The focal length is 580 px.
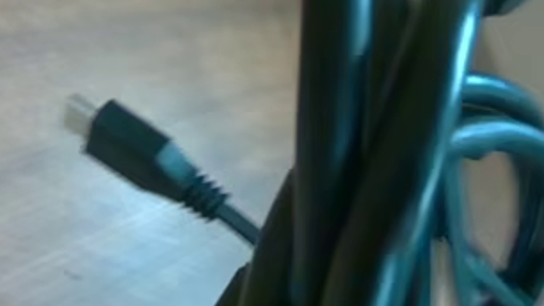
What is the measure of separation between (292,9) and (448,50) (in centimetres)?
40.0

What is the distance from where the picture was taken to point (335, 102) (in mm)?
63

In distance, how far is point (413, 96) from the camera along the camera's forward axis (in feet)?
0.206

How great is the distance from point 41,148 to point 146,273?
8.2cm

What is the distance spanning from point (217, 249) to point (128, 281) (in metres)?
0.062

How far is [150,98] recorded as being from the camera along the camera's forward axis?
1.074 ft

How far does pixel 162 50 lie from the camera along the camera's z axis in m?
0.342

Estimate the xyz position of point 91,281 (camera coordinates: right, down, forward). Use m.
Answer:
(-0.084, 0.060, 0.281)

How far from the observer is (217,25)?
0.382 m

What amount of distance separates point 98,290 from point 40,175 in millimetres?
61

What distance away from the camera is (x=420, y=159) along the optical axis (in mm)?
61

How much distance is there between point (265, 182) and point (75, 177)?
5.38 inches

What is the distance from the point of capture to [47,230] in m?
0.270

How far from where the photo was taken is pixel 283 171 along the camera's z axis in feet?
1.317

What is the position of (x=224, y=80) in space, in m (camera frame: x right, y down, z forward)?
(-0.031, -0.048, 0.377)

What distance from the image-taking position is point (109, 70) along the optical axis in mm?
311

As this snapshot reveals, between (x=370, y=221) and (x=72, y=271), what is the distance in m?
0.242

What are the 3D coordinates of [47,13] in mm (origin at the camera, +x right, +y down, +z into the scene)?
(-114, -71, 290)
